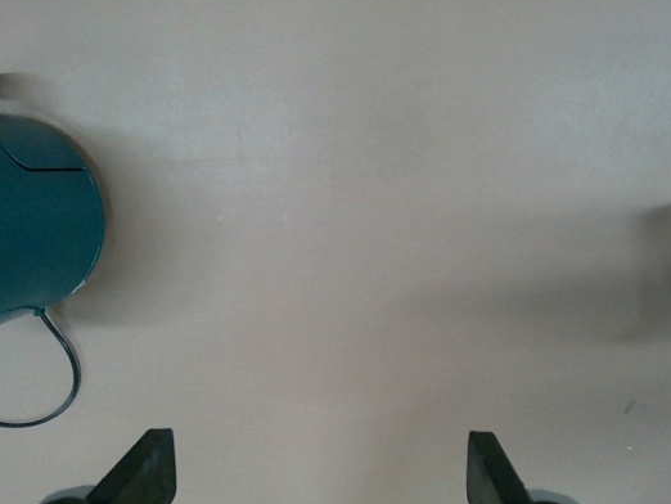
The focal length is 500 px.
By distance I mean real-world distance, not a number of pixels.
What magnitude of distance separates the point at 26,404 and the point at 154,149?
0.380 m

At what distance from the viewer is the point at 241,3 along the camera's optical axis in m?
0.565

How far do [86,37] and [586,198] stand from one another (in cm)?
60.3

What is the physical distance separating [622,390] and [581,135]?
32.3cm

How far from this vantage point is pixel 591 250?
586 millimetres

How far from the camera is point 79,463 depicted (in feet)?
2.186

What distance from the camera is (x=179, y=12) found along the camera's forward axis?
0.570m

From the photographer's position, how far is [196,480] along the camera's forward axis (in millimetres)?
662

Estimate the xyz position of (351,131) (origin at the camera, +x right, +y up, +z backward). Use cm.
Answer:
(1.9, 13.8, -58.0)

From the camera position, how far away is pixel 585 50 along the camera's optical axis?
0.553m

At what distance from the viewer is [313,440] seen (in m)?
0.643

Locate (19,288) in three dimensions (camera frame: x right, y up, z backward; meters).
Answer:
(-0.297, -0.035, -0.475)

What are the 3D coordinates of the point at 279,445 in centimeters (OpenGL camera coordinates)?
(-7.3, -25.5, -64.7)

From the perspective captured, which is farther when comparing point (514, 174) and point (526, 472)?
point (526, 472)

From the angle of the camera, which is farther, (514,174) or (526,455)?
(526,455)

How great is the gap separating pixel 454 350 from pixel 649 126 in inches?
13.57

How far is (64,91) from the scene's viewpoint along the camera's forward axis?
0.590 metres

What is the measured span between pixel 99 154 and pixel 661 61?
25.64 inches

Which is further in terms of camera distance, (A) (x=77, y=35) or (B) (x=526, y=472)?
(B) (x=526, y=472)

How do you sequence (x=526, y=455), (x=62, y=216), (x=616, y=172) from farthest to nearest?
(x=526, y=455), (x=616, y=172), (x=62, y=216)

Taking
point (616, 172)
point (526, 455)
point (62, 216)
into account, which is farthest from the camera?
point (526, 455)

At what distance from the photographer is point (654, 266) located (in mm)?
585

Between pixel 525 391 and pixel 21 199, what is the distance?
1.948 ft
